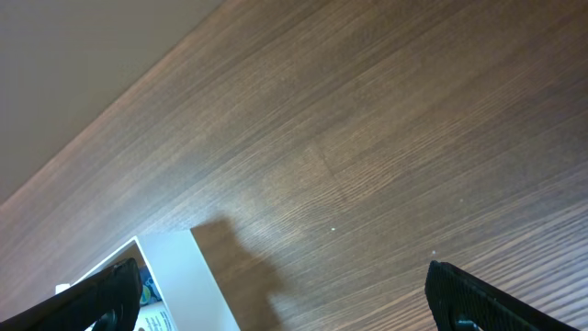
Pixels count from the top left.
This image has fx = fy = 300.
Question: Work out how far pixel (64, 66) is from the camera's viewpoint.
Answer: It's about 44.0 cm away.

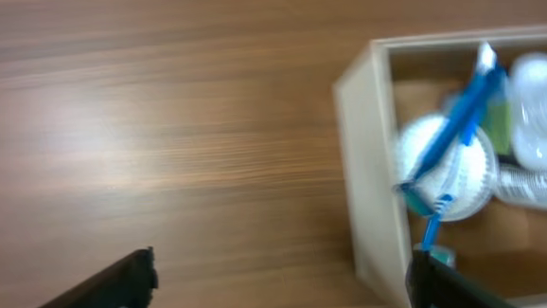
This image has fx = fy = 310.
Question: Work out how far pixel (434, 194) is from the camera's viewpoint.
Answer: It's about 20.7 cm away.

